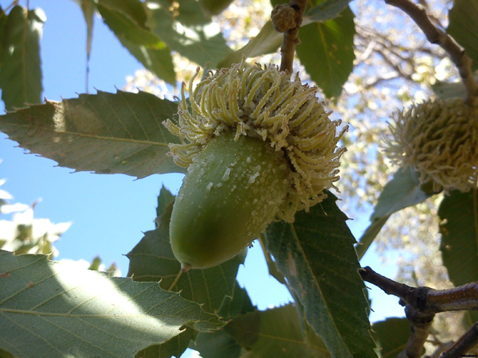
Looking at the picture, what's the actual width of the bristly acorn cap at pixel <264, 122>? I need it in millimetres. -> That'd be about 32 mm.
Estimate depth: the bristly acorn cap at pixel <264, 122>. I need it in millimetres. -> Depth: 101 mm.
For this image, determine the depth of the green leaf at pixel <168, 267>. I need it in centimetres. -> Estimated at 11.6 cm.
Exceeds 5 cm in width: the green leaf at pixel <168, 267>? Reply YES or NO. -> NO
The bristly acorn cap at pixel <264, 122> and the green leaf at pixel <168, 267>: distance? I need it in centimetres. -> It's about 3.7 cm.
